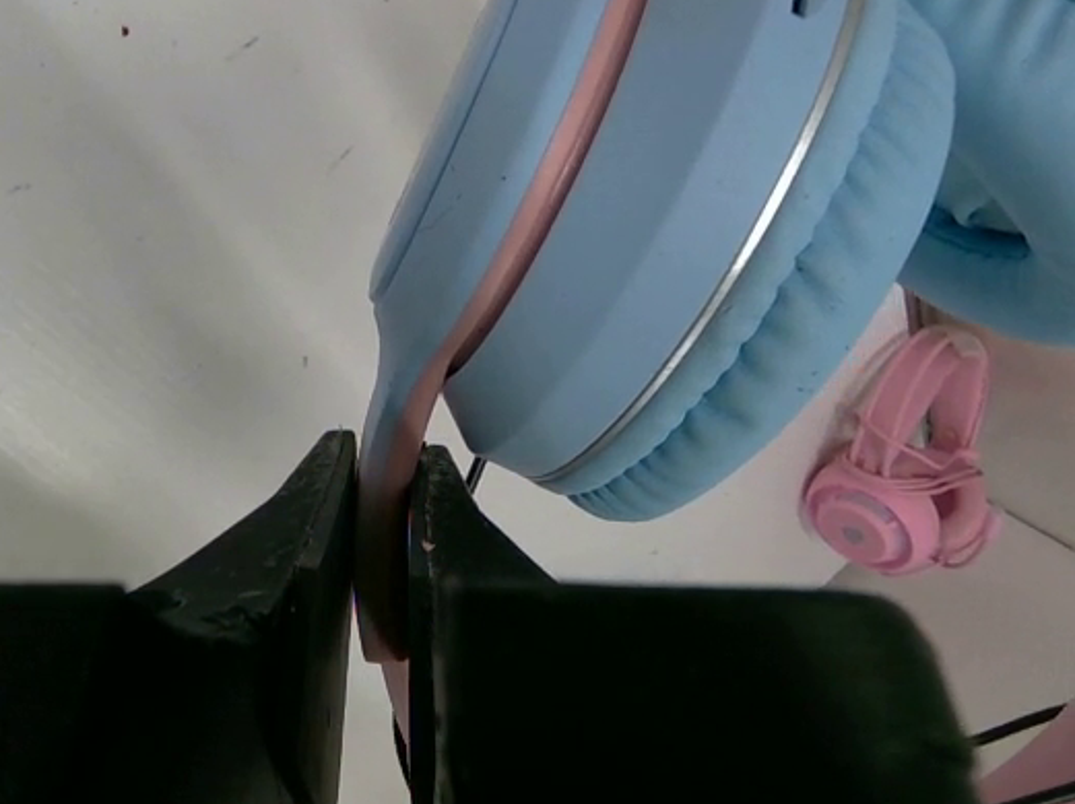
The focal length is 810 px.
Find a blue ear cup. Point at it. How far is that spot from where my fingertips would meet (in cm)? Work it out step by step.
Where the fingertips would meet: at (386, 454), depth ≈ 14.9 cm
Blue ear cup: at (733, 233), depth ≈ 9.3 cm
Forward = object depth - fingertip depth = 9.3 - 14.9 = -5.6 cm
Right of the fingertips ≈ 4.2 cm
Down from the fingertips ≈ -3.2 cm
Straight-line distance = √(forward² + right² + down²) = √((-5.6)² + 4.2² + (-3.2)²) = 7.7 cm
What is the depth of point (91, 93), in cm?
30.4
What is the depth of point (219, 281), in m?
0.364
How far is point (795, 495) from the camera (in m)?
0.720
